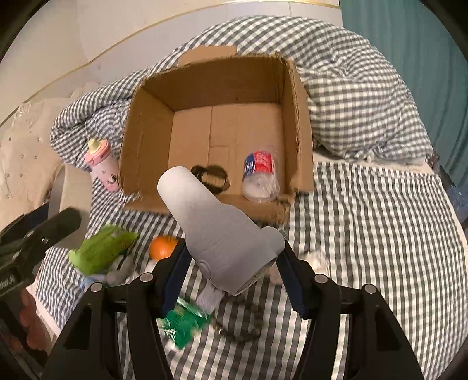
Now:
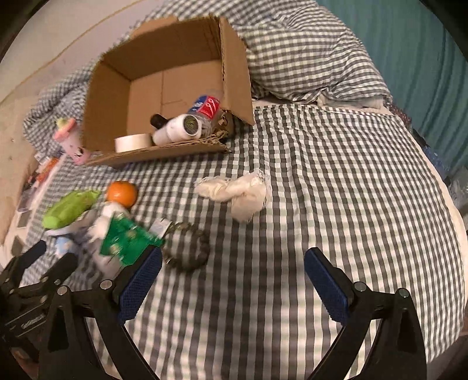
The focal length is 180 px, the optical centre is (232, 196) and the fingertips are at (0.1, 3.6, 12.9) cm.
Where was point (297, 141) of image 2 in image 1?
[351, 213]
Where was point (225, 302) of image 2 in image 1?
[272, 369]
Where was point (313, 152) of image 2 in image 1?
[363, 225]
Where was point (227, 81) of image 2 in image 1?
[301, 154]
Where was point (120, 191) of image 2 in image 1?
[166, 249]
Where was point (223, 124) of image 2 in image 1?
[288, 197]
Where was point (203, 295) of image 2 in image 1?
[253, 364]
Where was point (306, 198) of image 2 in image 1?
[355, 279]
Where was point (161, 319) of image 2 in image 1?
[207, 378]
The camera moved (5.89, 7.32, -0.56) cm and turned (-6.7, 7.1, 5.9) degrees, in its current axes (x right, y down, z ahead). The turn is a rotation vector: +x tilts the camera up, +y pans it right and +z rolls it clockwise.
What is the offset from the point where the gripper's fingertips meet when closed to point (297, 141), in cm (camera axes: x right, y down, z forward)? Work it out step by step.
In image 1: (351, 213)
Lens distortion: too large to triangulate
Depth ≈ 29.6 cm
Right of the camera ≈ 11.5 cm
Down from the camera ≈ -9.8 cm
Offset = (right, down, depth) - fingertips = (11.5, -9.8, 29.6) - (0.1, 3.6, 12.9) = (11.4, -13.4, 16.7) cm
Between the fingers? no
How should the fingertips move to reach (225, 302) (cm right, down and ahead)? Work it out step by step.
In image 1: (272, 369)
Lens distortion: too large to triangulate
Depth ≈ 17.6 cm
Right of the camera ≈ -0.8 cm
Down from the camera ≈ 11.8 cm
Offset = (right, down, depth) - fingertips = (-0.8, 11.8, 17.6) - (0.1, 3.6, 12.9) = (-0.9, 8.2, 4.7) cm
Between the fingers? no
